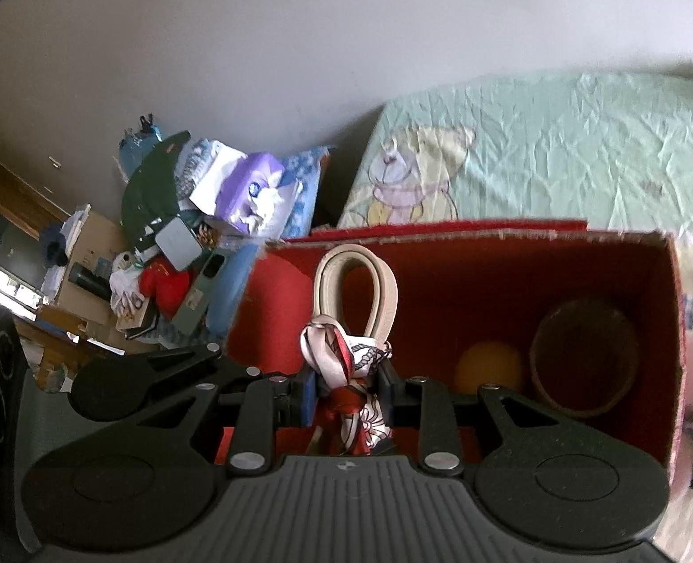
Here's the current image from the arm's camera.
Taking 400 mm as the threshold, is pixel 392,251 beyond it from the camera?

no

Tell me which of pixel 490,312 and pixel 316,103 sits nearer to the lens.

pixel 490,312

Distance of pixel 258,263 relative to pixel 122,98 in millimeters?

roughly 811 mm

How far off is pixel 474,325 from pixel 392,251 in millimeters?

roughly 122 mm

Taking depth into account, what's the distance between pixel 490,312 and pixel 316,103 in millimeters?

roughly 526 mm

